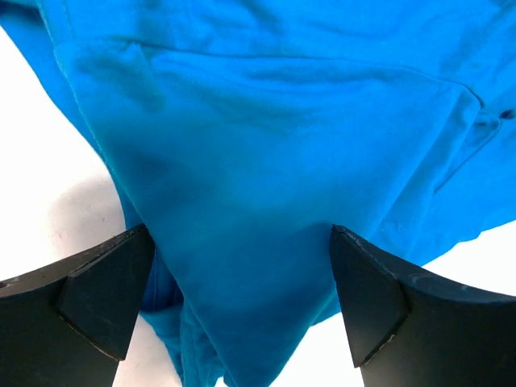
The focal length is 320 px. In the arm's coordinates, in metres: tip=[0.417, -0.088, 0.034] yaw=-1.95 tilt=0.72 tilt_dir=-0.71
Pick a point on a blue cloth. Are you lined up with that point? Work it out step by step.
Blue cloth: pixel (250, 124)
Where the gripper would land if lowered vertically: (240, 232)
Error right in the image: about 0.004 m
Error up in the image: about 0.050 m
Image right, in the arm's axes = (cos(yaw), sin(yaw)) = (cos(-1.95), sin(-1.95)) = (-0.370, -0.929)
Image up, in the arm's axes = (-sin(yaw), cos(yaw)) = (0.929, -0.370)
Move = error right * image right + error up * image up = 0.004 * (-0.370, -0.929) + 0.050 * (0.929, -0.370) = (0.045, -0.022) m
Goal = tip + move = (0.417, -0.088) + (0.045, -0.022) = (0.462, -0.110) m
Length of the move = sqrt(0.045^2 + (-0.022)^2) = 0.050 m
Lined up (within 0.02 m)? 0.050 >= 0.02, so no
